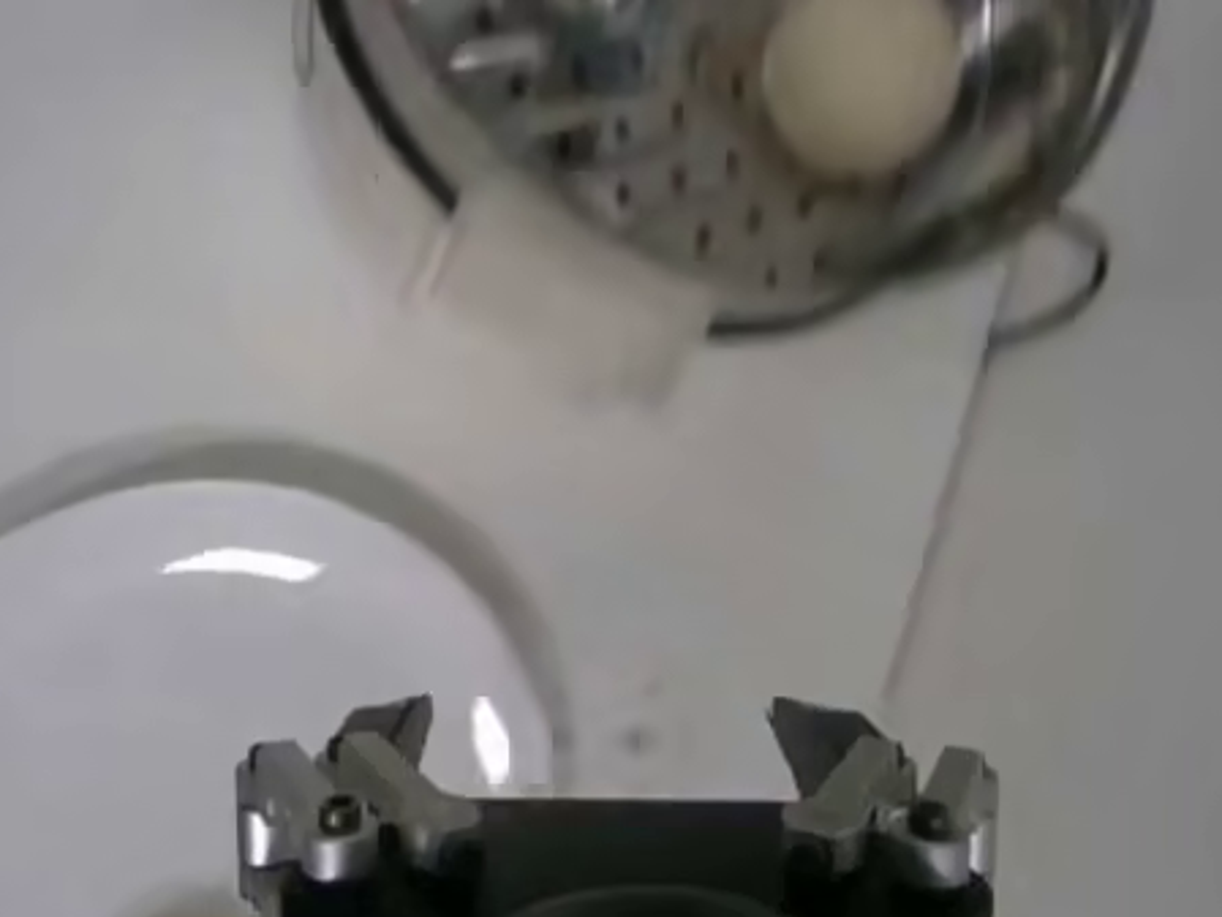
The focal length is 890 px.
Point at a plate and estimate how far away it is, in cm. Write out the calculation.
Pixel: (175, 627)
Edge pixels: (21, 528), (193, 898)
Apparent size = √((193 - 21)² + (898 - 528)²) = 408 px
Real size ≈ 18.3 cm
Distance = focal length × real size / apparent size = 890 × 18.3 / 408 = 39.9 cm
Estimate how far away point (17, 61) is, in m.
0.39
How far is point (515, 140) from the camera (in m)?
0.31
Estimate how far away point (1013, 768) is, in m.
0.44
